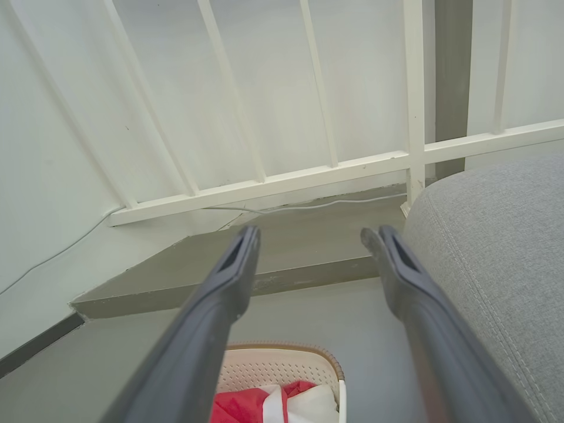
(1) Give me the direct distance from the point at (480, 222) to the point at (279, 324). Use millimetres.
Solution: approximately 496 mm
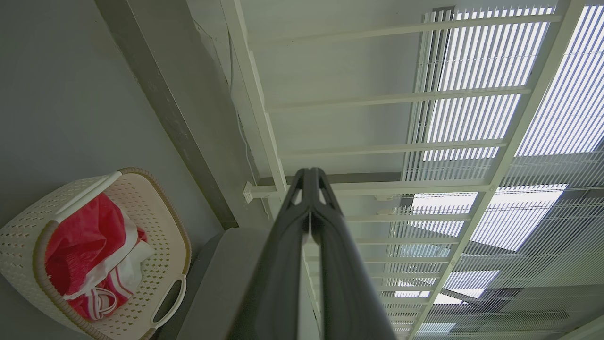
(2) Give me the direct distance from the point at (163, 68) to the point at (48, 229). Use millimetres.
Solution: approximately 435 mm
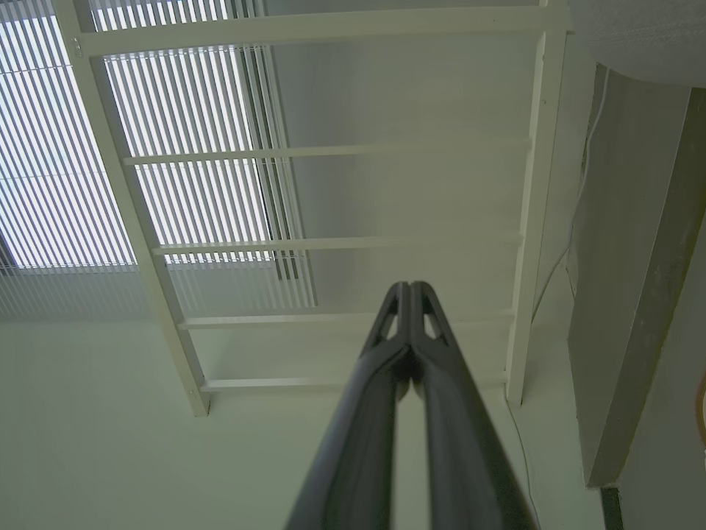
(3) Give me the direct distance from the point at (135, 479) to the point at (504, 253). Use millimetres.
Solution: approximately 1175 mm
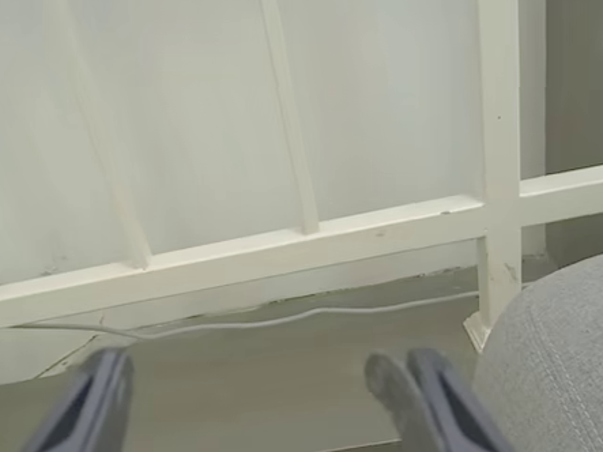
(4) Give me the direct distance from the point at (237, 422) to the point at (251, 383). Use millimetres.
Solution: approximately 74 mm
